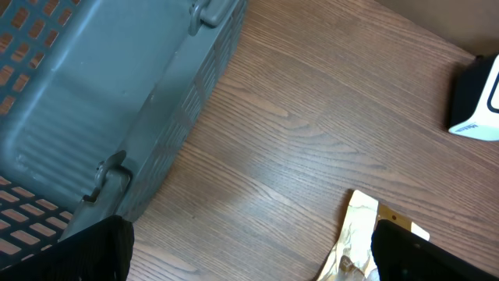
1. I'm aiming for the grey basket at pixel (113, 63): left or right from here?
Left.
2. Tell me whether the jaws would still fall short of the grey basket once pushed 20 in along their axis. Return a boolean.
False
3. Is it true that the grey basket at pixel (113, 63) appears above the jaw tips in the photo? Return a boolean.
True.
